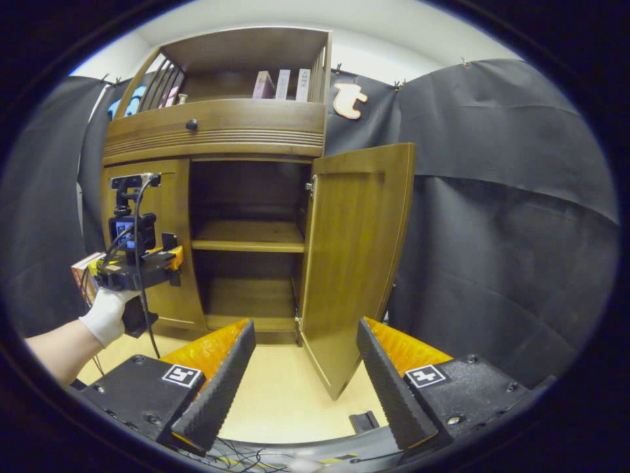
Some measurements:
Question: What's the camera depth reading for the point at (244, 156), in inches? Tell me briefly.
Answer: It's about 14.9 inches away.

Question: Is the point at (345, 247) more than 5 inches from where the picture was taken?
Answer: Yes

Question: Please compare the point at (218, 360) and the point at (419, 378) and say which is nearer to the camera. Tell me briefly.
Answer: The point at (419, 378) is nearer.

